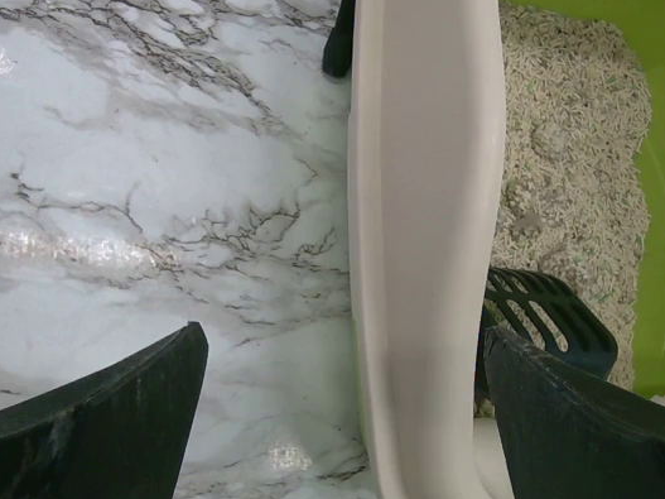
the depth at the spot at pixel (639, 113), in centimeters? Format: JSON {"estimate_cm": 37.2}
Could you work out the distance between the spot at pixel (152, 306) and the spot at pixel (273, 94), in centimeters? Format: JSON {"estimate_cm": 14.5}
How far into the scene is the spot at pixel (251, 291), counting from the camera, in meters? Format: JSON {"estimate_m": 0.289}
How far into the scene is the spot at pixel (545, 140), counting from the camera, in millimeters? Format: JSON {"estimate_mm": 352}
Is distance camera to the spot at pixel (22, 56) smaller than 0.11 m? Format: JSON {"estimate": false}
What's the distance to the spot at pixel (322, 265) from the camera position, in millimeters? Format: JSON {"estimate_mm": 305}
